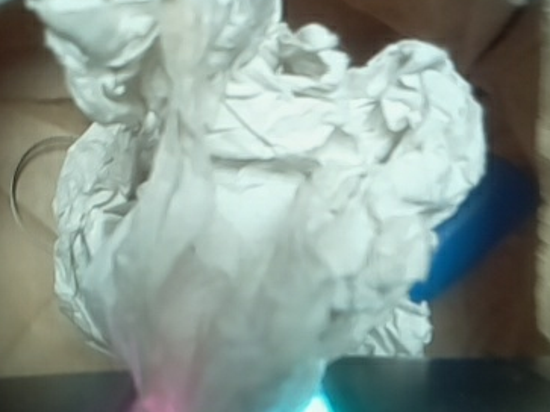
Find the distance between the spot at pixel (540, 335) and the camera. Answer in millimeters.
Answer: Approximately 151 millimeters.
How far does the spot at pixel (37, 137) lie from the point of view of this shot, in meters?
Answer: Approximately 0.204 meters.
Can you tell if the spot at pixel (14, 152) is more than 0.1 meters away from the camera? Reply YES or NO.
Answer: YES.
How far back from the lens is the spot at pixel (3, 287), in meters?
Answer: Approximately 0.199 meters.
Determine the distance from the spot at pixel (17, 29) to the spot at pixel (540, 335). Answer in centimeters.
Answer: Approximately 22.0 centimeters.
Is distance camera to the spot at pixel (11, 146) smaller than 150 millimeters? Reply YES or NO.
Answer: NO.
